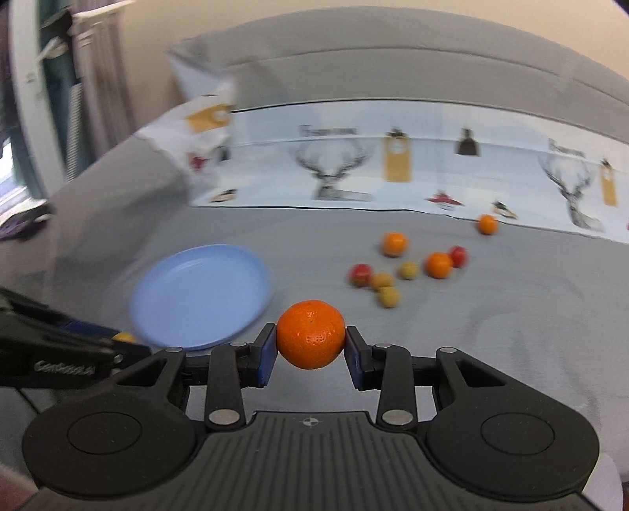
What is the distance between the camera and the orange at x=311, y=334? 4.9 inches
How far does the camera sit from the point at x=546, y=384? 8.9 inches
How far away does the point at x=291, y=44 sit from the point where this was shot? 21.2 inches
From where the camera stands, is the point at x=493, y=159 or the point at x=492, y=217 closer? the point at x=492, y=217
